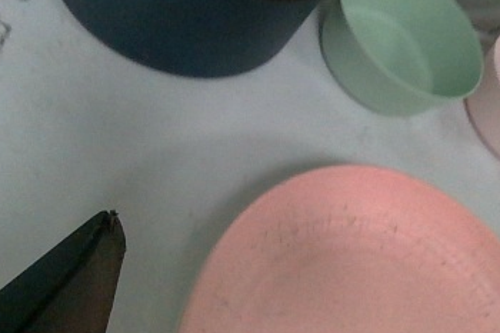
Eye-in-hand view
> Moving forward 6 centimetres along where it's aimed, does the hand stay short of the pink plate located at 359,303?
Yep
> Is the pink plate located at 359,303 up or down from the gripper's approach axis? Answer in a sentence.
To aim directly at the pink plate located at 359,303, the end effector must shift, in its own frame, down.
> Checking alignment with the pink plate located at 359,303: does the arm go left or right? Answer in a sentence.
In the photo, the pink plate located at 359,303 is found to the right of the gripper.
